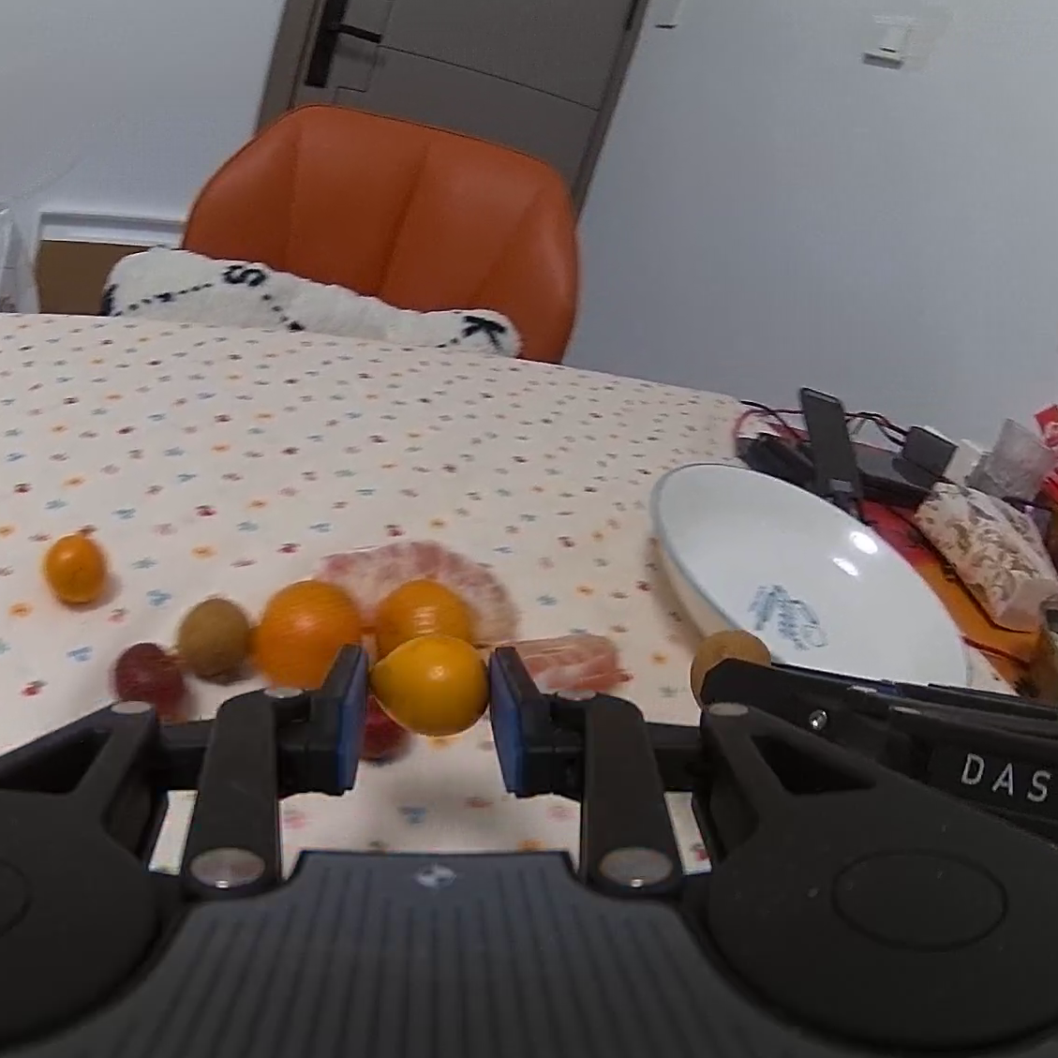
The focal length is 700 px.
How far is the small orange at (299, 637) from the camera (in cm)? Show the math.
Physical span ≈ 3.8 cm
Opposite edges: (264, 675), (343, 591)
Span in the image = √((343 - 264)² + (675 - 591)²) = 115 px
Distance = focal length × physical span / span in the image = 700 × 3.8 / 115 = 23.1 cm
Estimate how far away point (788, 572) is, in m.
0.384
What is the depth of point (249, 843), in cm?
6.5
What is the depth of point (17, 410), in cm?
33.1
